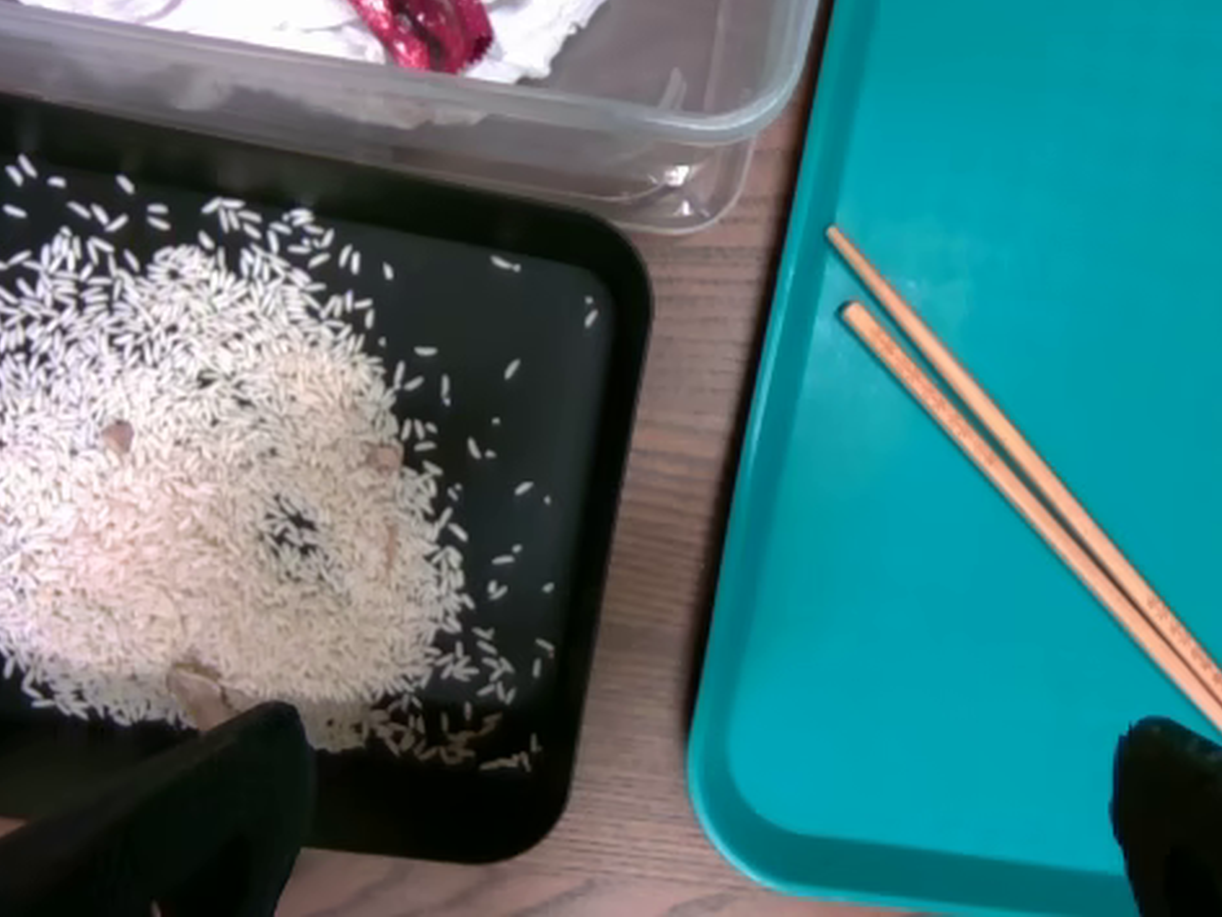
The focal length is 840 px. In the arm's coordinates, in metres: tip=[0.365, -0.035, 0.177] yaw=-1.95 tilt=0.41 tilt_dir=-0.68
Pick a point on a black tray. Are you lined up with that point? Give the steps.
Black tray: pixel (588, 501)
Going straight down, the gripper lands at: (641, 517)
Gap right in the image ≈ -0.017 m
Gap up in the image ≈ 0.006 m
Image right, in the arm's axes = (cos(yaw), sin(yaw)) = (cos(-1.95), sin(-1.95)) = (-0.370, -0.929)
Image up, in the arm's axes = (-sin(yaw), cos(yaw)) = (0.929, -0.370)
Move = gap right × image right + gap up × image up = -0.017 × (-0.370, -0.929) + 0.006 × (0.929, -0.370) = (0.012, 0.014) m
New position = tip + move = (0.365, -0.035) + (0.012, 0.014) = (0.377, -0.021) m
Length of the move = √(0.012² + 0.014²) = 0.018 m
Lined up (within 0.02 m)? 0.018 < 0.02, so yes
